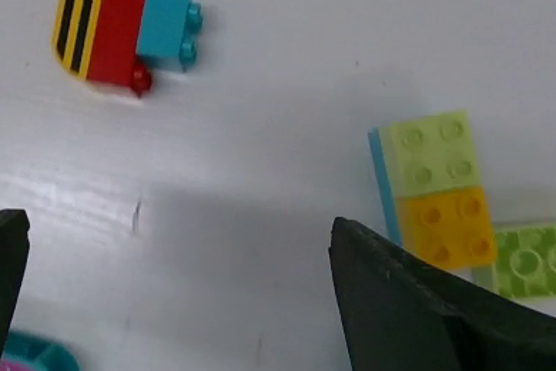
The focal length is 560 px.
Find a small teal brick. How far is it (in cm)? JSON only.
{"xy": [171, 17], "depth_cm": 23.7}
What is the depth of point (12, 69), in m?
0.277
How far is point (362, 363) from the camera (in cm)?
12.0
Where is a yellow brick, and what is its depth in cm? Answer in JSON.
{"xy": [446, 229], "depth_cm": 22.3}
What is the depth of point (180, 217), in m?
0.268
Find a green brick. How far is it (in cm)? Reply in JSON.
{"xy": [431, 157], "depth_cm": 22.5}
